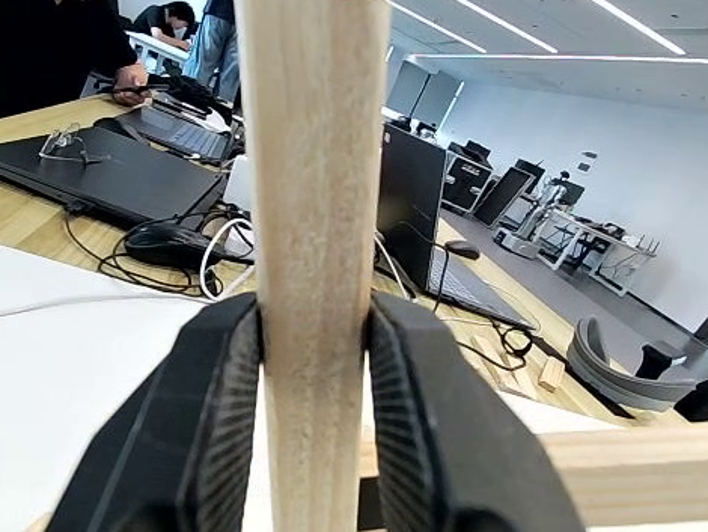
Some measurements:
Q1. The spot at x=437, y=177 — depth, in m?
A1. It's about 0.777 metres away.

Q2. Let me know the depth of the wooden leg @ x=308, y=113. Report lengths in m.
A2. That's 0.078 metres.

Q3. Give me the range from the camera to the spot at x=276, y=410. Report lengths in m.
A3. Looks like 0.096 metres.

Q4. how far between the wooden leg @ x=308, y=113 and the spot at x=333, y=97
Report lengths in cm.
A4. 0.5 centimetres or so.

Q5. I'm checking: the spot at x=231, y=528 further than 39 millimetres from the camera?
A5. Yep

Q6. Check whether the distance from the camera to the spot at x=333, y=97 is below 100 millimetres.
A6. Yep

